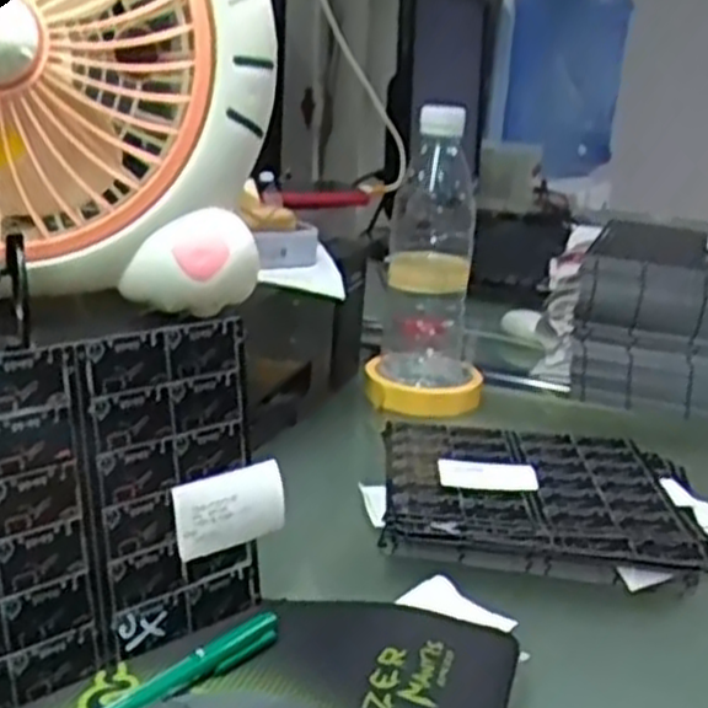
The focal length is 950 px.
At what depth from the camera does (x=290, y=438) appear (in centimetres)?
73.0

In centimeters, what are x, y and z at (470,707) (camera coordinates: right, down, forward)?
(4.8, 14.6, 38.7)

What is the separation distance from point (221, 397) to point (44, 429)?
0.084 meters

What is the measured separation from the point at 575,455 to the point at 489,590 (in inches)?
5.82

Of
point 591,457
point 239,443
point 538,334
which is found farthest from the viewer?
point 538,334

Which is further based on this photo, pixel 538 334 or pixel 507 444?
pixel 538 334

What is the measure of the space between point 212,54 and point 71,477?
206 millimetres

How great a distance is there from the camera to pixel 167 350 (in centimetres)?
41.2

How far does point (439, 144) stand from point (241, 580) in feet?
1.185

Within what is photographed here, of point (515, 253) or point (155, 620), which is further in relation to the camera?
point (515, 253)

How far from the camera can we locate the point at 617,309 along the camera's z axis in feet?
2.432

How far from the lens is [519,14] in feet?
5.792

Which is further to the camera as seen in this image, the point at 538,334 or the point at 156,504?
the point at 538,334

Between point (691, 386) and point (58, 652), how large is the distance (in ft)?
1.741

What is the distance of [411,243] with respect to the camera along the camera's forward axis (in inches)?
28.44

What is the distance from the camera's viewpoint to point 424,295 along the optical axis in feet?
2.388

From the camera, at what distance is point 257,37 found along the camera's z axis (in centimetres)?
47.0

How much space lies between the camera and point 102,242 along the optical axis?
0.462 m

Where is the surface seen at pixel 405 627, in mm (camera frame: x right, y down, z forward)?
(23, 124, 429)

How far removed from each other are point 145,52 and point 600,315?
425 millimetres

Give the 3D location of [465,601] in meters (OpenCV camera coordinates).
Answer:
(0.053, 0.118, 0.452)

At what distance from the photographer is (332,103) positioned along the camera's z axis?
168.5 centimetres

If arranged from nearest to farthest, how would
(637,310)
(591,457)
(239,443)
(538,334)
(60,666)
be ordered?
(60,666), (239,443), (591,457), (637,310), (538,334)
